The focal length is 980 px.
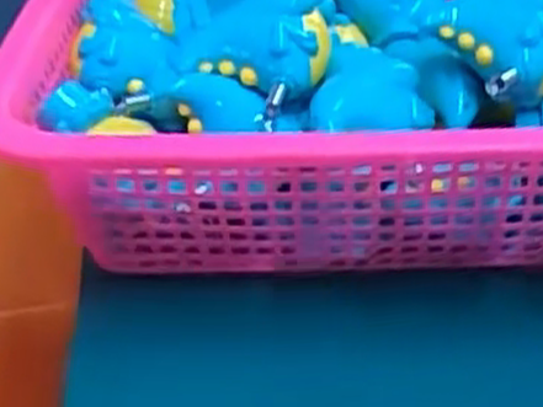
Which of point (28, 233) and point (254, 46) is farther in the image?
point (28, 233)

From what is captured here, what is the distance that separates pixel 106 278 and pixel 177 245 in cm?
4.2

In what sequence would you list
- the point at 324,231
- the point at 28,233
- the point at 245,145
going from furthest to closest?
the point at 28,233
the point at 324,231
the point at 245,145

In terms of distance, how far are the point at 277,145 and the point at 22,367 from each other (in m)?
0.540

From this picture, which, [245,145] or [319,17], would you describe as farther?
[319,17]

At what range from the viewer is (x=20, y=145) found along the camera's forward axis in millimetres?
392

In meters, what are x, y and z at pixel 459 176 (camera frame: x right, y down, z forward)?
(0.077, -0.011, 0.397)

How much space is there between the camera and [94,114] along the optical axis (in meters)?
0.433

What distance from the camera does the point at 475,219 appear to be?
40.9 cm

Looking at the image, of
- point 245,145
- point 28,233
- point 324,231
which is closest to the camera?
point 245,145

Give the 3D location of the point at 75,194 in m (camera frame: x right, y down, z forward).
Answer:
(-0.079, -0.003, 0.413)

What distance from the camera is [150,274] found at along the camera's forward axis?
0.454 meters

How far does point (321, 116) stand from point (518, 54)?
0.085 metres

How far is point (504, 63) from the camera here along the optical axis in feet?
1.315

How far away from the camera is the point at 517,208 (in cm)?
40.8

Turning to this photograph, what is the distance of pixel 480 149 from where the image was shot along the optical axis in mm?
373

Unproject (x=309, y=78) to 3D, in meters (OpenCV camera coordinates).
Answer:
(0.017, -0.054, 0.422)

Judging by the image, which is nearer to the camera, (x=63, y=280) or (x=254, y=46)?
(x=254, y=46)

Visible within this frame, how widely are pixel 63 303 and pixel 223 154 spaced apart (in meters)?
0.461

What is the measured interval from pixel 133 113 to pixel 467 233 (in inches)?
6.20

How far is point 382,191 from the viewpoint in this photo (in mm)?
405

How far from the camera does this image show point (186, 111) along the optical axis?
414 millimetres

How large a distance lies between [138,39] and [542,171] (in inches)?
8.45
